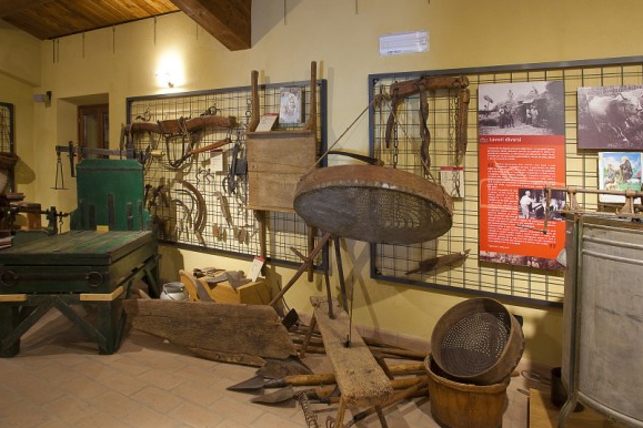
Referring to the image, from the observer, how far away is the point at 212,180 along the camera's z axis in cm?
408

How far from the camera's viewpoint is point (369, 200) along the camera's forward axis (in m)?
1.79

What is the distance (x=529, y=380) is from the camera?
103 inches

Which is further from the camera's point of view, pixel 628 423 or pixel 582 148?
pixel 582 148

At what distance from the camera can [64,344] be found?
3.13 m

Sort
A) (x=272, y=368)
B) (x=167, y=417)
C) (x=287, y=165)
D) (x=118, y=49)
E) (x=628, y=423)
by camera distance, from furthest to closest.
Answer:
1. (x=118, y=49)
2. (x=287, y=165)
3. (x=272, y=368)
4. (x=167, y=417)
5. (x=628, y=423)

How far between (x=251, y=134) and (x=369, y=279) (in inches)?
59.5

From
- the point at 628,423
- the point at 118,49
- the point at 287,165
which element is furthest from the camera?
the point at 118,49

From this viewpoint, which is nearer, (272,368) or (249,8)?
(272,368)

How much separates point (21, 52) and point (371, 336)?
18.4 feet

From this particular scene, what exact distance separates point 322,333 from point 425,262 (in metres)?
0.96

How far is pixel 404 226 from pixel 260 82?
2.31 meters

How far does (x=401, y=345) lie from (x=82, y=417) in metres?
2.08

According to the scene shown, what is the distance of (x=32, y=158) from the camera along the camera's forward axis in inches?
223

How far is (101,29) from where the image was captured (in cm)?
484

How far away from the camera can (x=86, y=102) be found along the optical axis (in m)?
5.43

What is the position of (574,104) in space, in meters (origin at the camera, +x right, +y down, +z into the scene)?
(1.54, -0.67, 2.49)

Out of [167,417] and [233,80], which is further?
[233,80]

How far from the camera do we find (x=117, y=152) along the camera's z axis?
13.7ft

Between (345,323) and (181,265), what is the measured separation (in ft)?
7.90

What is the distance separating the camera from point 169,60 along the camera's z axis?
14.1 ft

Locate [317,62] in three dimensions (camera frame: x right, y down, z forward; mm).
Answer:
(-36, -1241, 3357)

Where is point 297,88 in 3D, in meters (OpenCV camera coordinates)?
(-0.20, -1.05, 3.42)
